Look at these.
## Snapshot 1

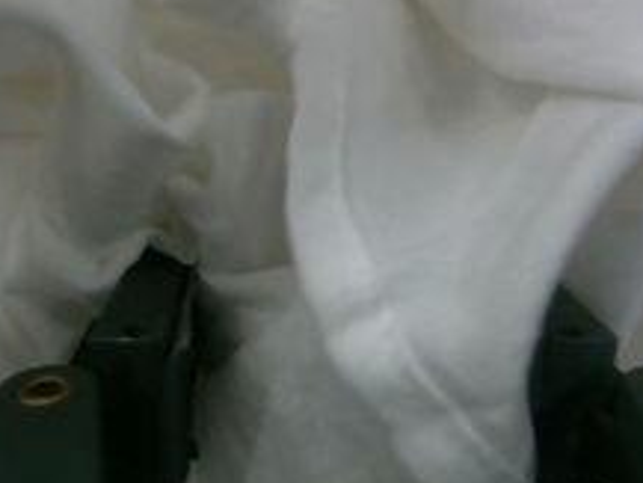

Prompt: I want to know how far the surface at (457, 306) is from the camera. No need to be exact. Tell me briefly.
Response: About 8 cm from the camera.

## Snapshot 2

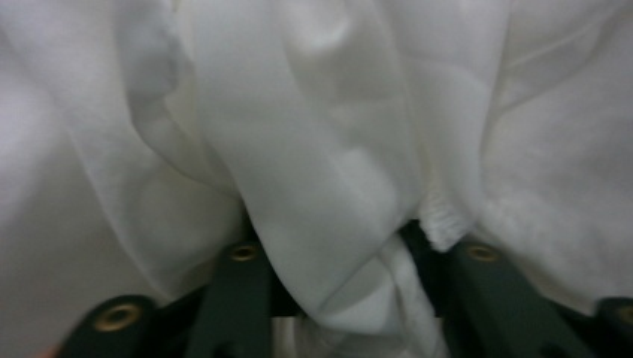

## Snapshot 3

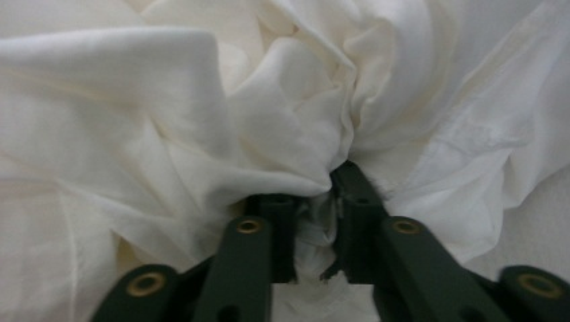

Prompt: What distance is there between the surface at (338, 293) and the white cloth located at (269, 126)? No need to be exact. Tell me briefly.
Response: Looks like 6 cm.

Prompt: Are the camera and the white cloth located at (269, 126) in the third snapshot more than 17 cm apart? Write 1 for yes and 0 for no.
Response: 0

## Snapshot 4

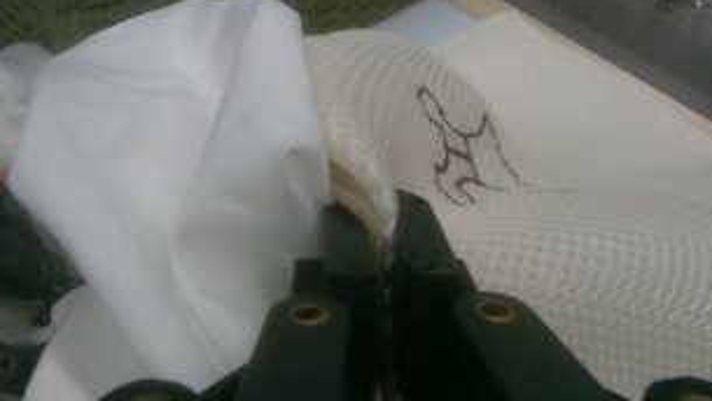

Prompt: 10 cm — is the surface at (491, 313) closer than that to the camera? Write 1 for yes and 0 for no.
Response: 1

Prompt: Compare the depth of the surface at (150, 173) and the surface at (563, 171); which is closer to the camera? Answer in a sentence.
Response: I'd say the surface at (150, 173).

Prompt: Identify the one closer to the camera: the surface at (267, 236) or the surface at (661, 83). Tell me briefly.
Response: The surface at (267, 236), it seems.

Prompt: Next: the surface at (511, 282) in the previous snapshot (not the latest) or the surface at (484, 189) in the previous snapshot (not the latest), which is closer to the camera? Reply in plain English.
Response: Should be the surface at (511, 282) in the previous snapshot (not the latest).

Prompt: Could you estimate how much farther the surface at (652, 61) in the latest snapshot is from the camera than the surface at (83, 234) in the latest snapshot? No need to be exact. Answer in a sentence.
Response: The surface at (652, 61) in the latest snapshot is farther by 152 cm.

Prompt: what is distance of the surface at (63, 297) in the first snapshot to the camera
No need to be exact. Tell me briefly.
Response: Estimated at 9 cm.

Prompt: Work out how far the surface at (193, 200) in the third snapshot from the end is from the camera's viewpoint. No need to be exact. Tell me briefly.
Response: 8 cm or so.

